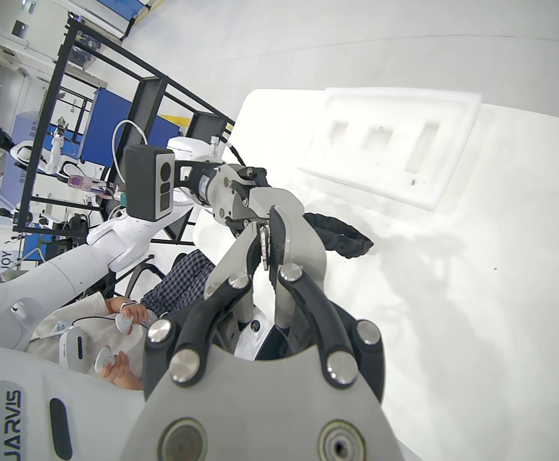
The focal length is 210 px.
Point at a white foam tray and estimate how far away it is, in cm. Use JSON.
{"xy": [393, 143], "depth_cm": 39.1}
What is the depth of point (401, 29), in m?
1.026
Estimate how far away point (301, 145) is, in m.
0.551
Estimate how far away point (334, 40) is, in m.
1.281
